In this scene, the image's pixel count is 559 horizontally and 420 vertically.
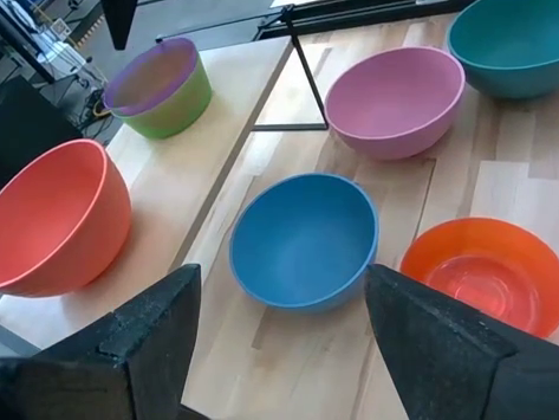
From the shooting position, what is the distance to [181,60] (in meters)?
0.436

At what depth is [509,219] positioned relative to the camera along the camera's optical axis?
384mm

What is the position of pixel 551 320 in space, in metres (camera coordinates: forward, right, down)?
(0.305, 0.206, 0.084)

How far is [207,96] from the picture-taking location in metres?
0.422

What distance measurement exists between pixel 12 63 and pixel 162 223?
13.091 feet

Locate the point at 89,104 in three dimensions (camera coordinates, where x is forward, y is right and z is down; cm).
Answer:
(287.6, -148.7, -82.2)

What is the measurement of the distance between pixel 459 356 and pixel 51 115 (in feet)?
9.425

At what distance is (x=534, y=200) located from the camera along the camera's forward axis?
38.6cm

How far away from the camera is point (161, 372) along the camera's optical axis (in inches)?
2.83

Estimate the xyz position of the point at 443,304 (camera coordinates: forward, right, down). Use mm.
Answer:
(81, 34, 20)

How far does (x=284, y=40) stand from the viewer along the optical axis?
44.2 cm

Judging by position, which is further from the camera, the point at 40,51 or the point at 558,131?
the point at 40,51

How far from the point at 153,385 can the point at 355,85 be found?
0.477m

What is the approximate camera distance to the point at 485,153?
17.17 inches

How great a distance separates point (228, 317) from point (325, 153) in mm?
249

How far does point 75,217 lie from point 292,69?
0.450 metres

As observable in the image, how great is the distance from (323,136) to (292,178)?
15.1 centimetres

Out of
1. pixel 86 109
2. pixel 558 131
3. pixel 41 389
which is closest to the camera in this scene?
pixel 41 389

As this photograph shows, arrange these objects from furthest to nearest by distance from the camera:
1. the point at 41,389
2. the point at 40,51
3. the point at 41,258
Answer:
the point at 40,51, the point at 41,258, the point at 41,389

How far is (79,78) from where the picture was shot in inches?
126.55

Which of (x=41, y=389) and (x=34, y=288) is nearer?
(x=41, y=389)

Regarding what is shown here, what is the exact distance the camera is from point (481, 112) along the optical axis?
0.467 m

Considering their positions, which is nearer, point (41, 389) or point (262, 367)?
point (41, 389)
